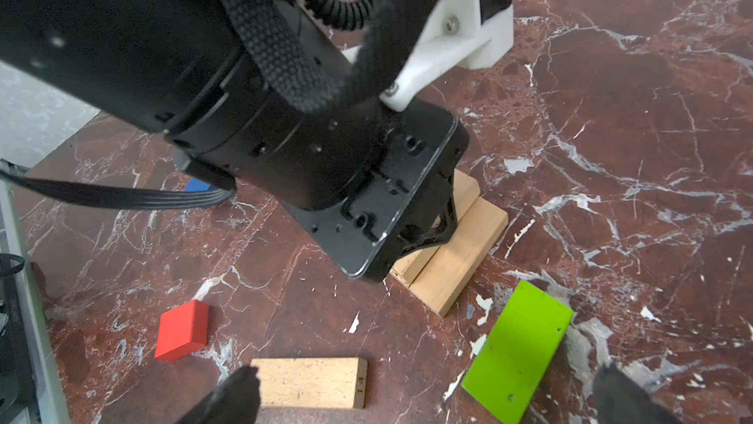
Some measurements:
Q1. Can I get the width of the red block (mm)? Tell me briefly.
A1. Probably around 36 millimetres.

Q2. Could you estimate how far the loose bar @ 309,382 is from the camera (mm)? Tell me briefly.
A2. Somewhere near 201 millimetres.

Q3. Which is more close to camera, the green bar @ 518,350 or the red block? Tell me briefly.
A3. The green bar is nearer the lens.

